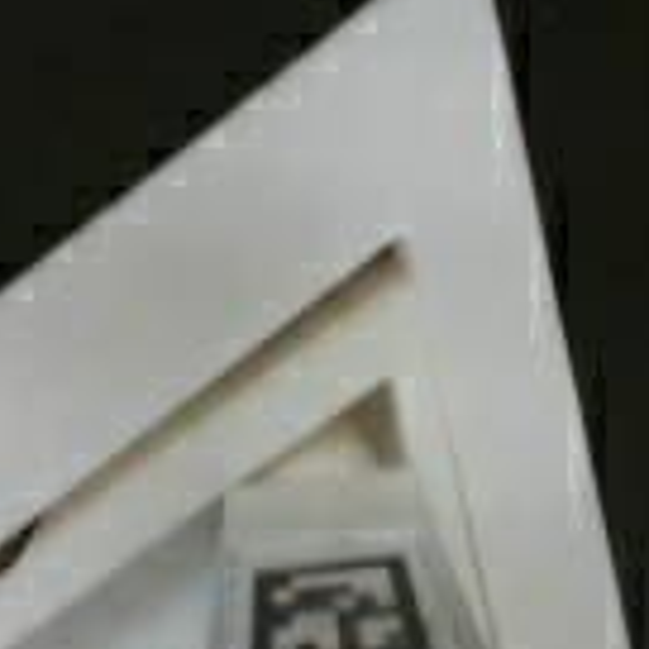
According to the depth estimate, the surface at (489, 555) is 13 centimetres from the camera.
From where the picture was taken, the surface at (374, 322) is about 12 centimetres away.
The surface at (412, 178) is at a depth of 12 centimetres.
